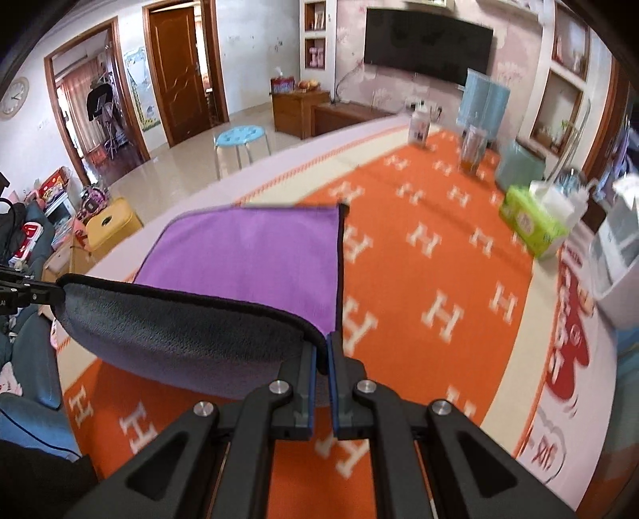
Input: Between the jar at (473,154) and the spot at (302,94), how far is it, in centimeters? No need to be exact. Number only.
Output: 207
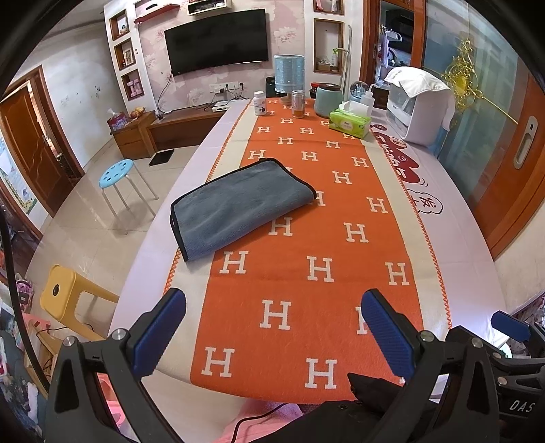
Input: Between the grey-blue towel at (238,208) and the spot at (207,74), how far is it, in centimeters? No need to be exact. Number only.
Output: 222
